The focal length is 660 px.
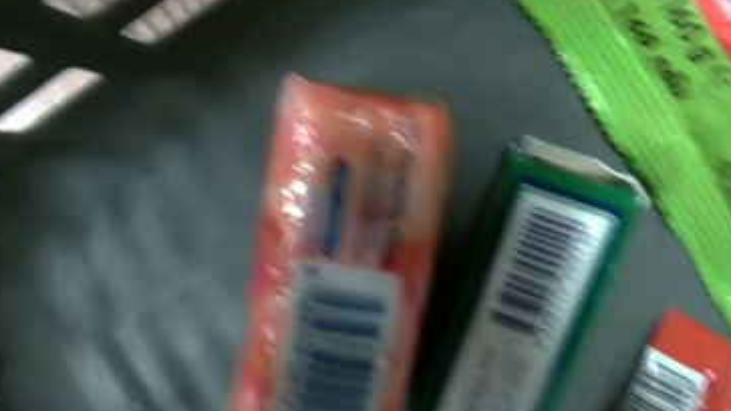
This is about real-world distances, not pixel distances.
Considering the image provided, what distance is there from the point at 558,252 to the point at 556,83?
0.044m

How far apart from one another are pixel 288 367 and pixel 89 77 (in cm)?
7.3

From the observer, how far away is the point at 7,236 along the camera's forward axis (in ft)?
0.502

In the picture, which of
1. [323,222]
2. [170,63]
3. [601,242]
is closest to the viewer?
[323,222]

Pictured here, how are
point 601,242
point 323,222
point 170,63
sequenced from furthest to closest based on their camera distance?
1. point 170,63
2. point 601,242
3. point 323,222

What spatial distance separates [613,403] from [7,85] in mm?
144

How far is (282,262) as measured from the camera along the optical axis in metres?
0.097

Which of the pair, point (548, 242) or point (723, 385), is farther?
point (723, 385)

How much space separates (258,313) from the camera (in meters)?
0.099

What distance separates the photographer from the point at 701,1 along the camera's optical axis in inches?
4.63

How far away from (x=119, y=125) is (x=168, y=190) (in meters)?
0.017

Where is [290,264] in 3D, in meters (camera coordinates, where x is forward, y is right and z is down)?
(0.097, -0.011, 0.009)

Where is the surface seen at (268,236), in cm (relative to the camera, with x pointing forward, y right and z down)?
(9.7, -1.4, 0.5)

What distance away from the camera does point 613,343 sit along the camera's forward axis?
0.498 ft

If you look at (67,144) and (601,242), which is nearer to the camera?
(601,242)

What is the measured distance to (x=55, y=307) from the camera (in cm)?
15.8

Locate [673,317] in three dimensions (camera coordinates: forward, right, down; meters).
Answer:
(0.148, 0.073, 0.026)

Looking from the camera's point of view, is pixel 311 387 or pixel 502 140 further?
pixel 502 140

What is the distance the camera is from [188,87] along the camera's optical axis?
0.147 meters

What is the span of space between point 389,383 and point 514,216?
0.126ft

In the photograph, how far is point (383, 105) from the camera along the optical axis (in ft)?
0.308

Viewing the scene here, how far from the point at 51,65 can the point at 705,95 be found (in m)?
0.119

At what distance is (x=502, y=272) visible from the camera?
12.0cm
